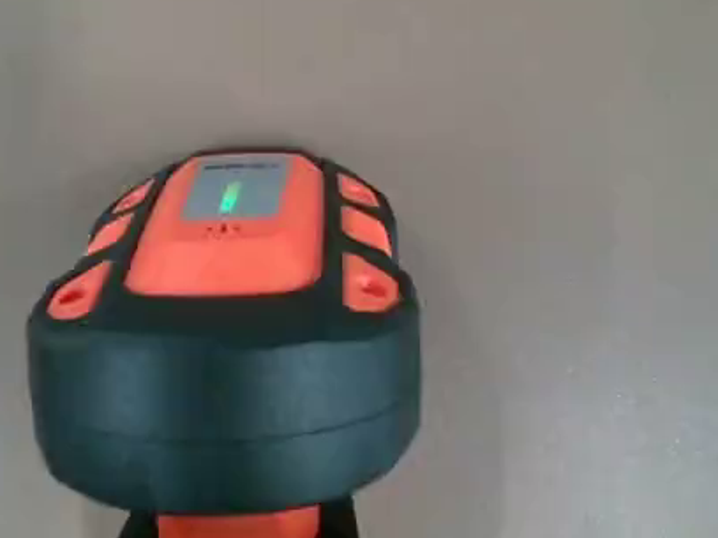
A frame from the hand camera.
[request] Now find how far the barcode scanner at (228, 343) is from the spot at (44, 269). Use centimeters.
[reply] 11cm
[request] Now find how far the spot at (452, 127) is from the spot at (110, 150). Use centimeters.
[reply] 9cm
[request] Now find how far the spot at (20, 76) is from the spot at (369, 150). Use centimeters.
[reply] 10cm
